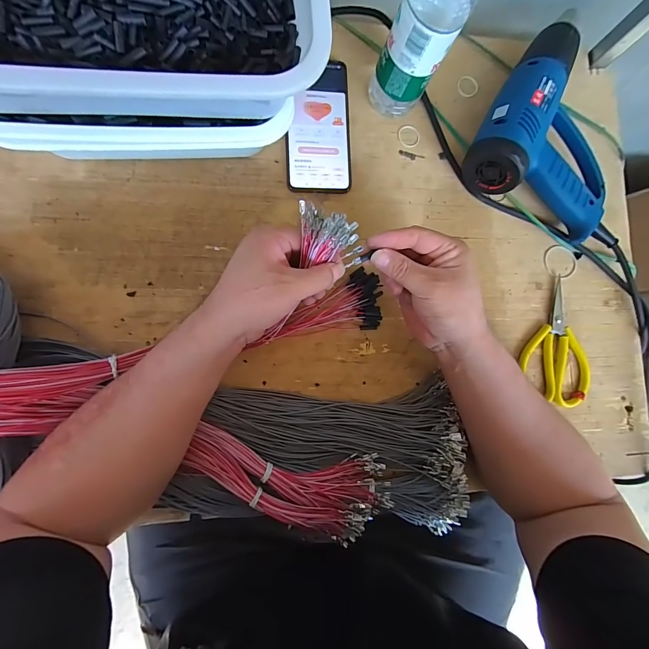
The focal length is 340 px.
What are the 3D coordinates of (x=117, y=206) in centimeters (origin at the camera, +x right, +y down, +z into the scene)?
(-23.0, -13.1, 37.2)

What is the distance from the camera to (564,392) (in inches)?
17.26

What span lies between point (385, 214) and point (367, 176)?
0.052m

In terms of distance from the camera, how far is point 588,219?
0.408 metres

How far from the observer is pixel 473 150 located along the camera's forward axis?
388 millimetres

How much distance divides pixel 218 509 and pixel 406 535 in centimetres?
28.9

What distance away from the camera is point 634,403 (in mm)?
450

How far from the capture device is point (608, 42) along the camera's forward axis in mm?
450

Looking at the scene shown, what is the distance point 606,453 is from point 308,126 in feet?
1.843

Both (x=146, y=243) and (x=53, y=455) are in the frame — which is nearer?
(x=53, y=455)

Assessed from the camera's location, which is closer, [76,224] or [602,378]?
[76,224]

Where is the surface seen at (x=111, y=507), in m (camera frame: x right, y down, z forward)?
(-0.179, 0.154, 0.282)

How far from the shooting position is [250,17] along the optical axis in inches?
11.34

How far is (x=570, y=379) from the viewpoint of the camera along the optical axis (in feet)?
1.436

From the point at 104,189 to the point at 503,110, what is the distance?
1.497 feet

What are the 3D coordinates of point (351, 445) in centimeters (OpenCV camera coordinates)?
(3.0, 13.5, 37.4)

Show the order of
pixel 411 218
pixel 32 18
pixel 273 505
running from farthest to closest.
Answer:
1. pixel 411 218
2. pixel 273 505
3. pixel 32 18

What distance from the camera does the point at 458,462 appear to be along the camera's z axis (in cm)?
38.3

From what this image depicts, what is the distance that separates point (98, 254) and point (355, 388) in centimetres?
32.4

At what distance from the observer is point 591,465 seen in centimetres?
33.1

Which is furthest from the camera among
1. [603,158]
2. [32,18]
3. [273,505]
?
[603,158]

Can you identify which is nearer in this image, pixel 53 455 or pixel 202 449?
pixel 53 455

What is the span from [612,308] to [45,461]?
65.1cm
